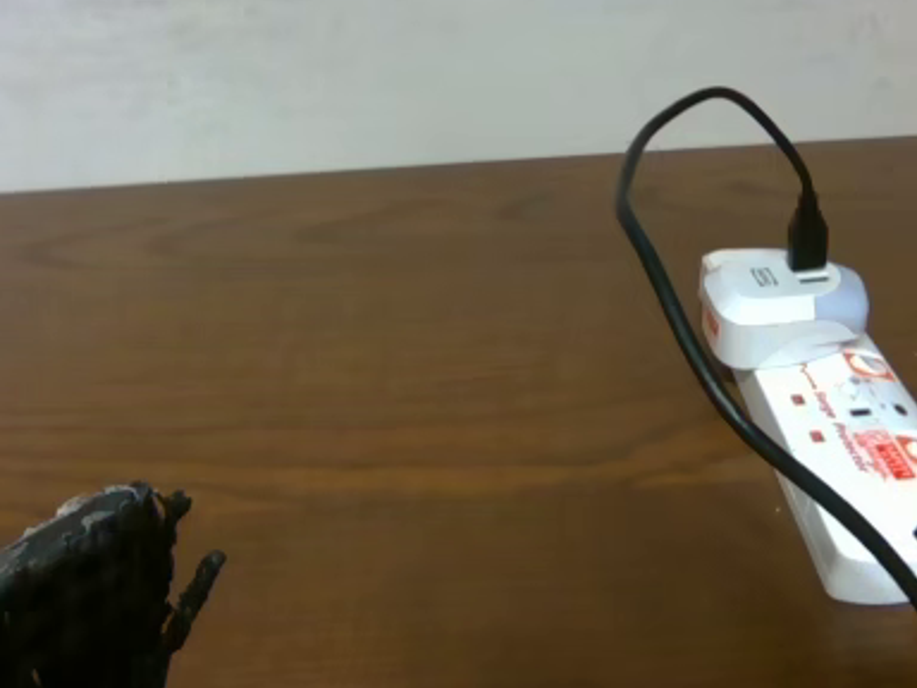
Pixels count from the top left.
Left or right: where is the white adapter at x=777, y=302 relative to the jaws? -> The side of the gripper that the white adapter at x=777, y=302 is on is the right.
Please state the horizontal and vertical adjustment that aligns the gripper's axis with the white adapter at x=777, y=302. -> The alignment correction needed for the white adapter at x=777, y=302 in the gripper's frame is 3.9 inches to the right and 3.1 inches down.
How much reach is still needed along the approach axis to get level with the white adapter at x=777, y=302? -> The gripper's remaining advance to be level with the white adapter at x=777, y=302 is 8.9 inches.
